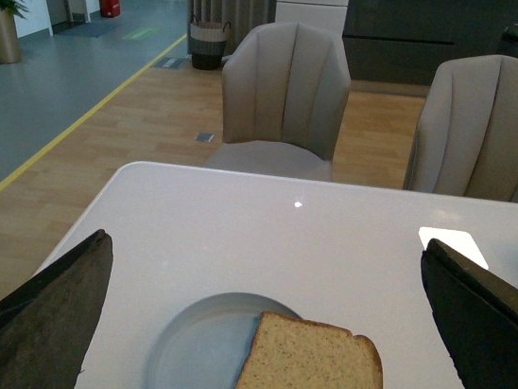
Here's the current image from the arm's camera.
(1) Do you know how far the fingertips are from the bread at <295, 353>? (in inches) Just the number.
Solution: 14.1
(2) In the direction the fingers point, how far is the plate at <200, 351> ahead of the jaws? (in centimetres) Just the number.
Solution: 19.6
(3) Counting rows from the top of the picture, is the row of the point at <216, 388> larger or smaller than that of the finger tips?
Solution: larger
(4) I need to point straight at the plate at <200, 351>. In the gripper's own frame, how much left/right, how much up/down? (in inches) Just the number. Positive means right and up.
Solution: (-1.7, -13.3)
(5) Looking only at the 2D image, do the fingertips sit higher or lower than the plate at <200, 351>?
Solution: higher
